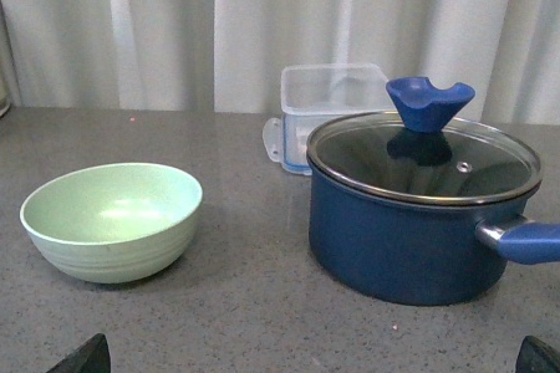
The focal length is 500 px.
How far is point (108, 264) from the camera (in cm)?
34.0
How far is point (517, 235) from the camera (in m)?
0.29
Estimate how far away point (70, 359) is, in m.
0.09
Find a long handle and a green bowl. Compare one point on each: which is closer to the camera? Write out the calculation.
Long handle: at (527, 243), depth: about 28.2 cm
Green bowl: at (108, 224), depth: about 42.9 cm
Comparison: 28.2 < 42.9
Answer: long handle
